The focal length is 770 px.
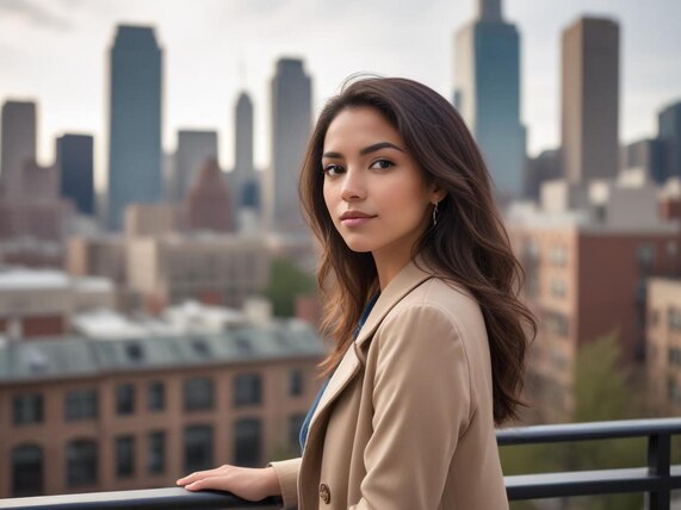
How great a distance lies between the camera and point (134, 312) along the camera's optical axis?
3699 cm

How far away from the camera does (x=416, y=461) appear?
870 mm

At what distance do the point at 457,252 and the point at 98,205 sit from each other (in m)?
73.1

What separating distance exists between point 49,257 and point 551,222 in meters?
36.3

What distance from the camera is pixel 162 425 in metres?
18.0

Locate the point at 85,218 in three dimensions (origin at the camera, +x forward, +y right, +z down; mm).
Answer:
(67842, -22686, -3234)

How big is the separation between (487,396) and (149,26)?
8198 cm

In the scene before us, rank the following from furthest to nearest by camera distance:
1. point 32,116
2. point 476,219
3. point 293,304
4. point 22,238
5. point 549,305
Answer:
point 32,116
point 22,238
point 293,304
point 549,305
point 476,219

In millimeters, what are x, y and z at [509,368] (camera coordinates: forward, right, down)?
(1107, 245, 165)

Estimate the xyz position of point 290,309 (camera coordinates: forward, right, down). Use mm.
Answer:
(40670, -2665, 2886)

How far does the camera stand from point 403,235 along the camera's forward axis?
111 cm

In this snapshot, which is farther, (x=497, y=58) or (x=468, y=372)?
(x=497, y=58)

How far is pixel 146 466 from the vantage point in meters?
18.0

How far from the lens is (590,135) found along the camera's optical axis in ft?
173

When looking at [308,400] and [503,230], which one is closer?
[503,230]

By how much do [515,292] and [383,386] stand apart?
0.32 m

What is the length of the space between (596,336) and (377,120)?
2234cm

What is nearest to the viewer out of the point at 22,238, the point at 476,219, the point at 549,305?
the point at 476,219

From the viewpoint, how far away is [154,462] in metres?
18.1

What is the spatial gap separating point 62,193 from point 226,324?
48188 millimetres

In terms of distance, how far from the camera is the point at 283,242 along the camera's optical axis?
5435 centimetres

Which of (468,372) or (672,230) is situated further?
(672,230)

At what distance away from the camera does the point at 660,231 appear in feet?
70.9
